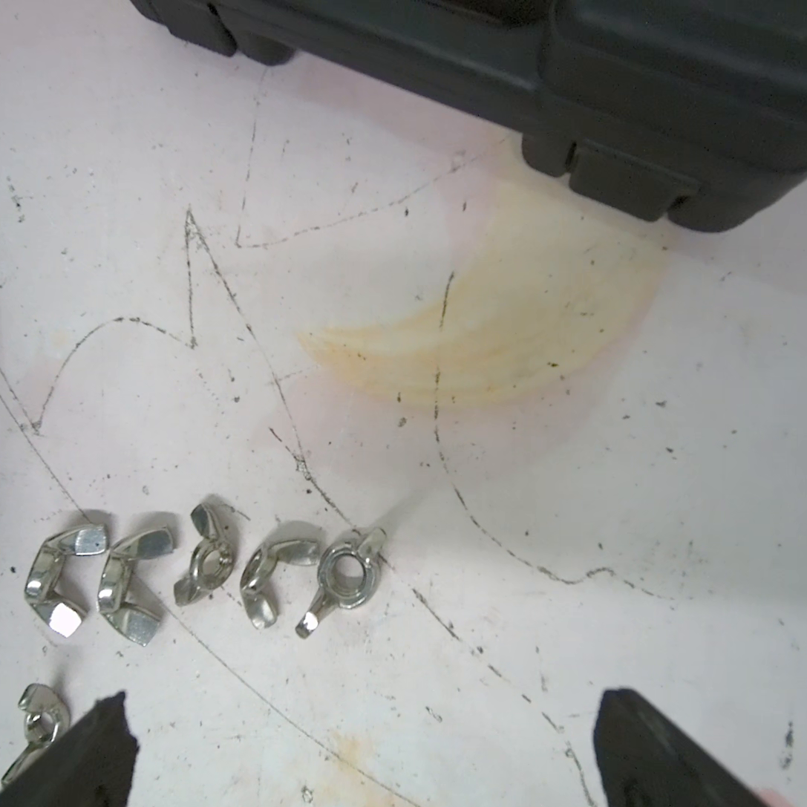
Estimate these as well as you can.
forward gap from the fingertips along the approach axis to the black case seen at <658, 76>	0.069 m
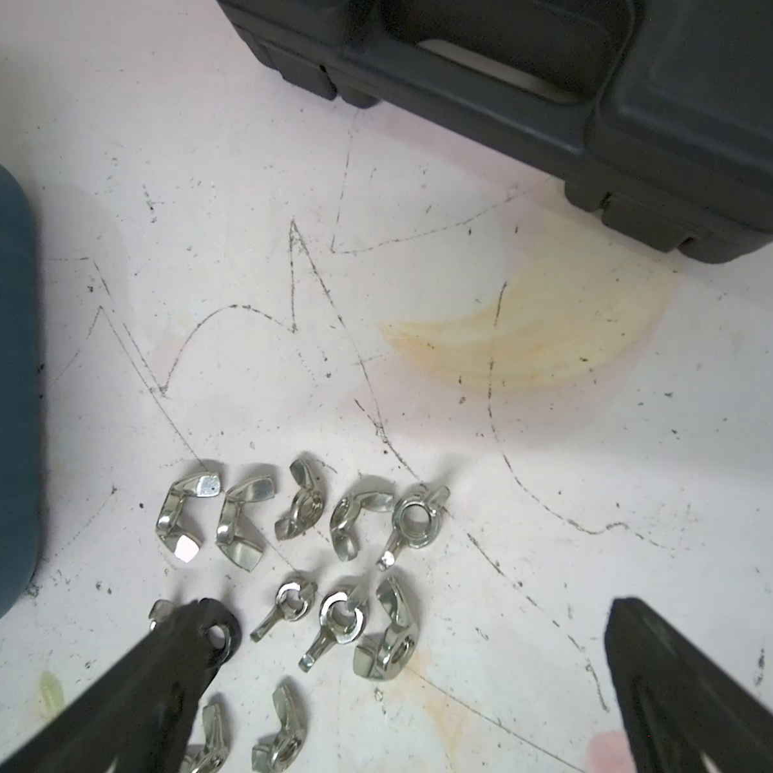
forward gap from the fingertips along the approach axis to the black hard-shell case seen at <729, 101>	0.074 m
